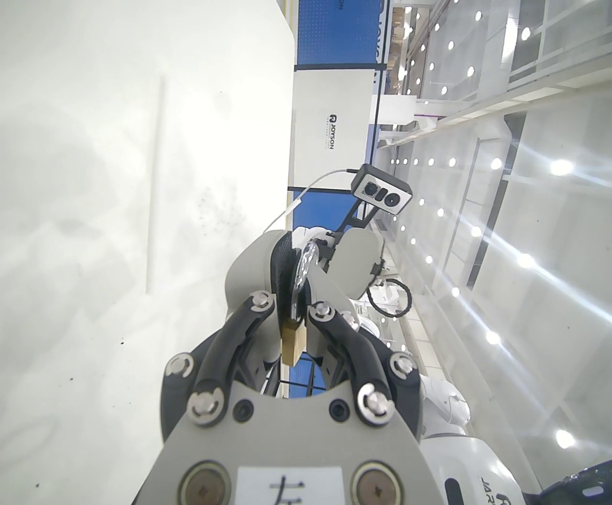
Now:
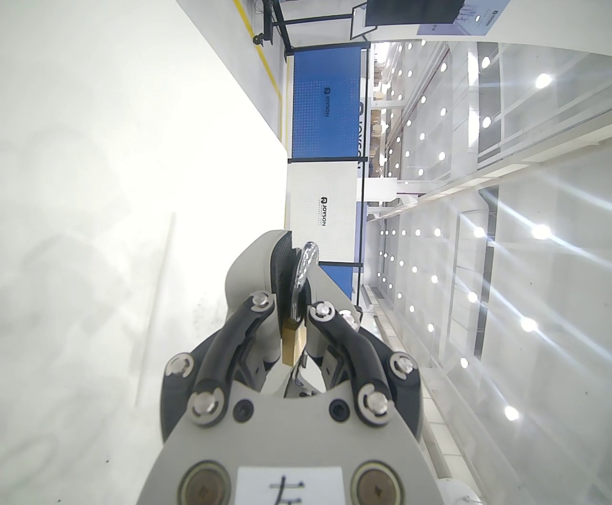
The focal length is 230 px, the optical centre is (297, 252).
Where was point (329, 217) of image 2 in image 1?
[338, 139]
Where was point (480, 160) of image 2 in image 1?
[512, 80]
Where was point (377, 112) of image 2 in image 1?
[401, 11]
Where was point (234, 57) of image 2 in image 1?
out of view
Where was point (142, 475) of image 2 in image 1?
[160, 356]
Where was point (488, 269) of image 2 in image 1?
[497, 204]
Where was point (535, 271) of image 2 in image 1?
[545, 208]
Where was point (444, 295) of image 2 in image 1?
[448, 229]
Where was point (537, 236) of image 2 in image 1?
[554, 173]
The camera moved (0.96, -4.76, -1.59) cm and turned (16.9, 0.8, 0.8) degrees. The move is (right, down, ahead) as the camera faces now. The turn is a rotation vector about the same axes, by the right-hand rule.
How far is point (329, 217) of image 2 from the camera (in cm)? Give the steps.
Match in image 1: (338, 139)
Lens distortion: small
Without the rotation = (338, 139) rotated by (-16.9, -0.8, -0.8) degrees = (330, 214)
Shift in y = 214 - 217 = -3 px, too small to triangulate
Estimated depth: about 307.1 cm
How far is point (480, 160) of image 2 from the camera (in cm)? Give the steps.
Match in image 1: (512, 80)
Lens distortion: too large to triangulate
Estimated depth: about 380.2 cm
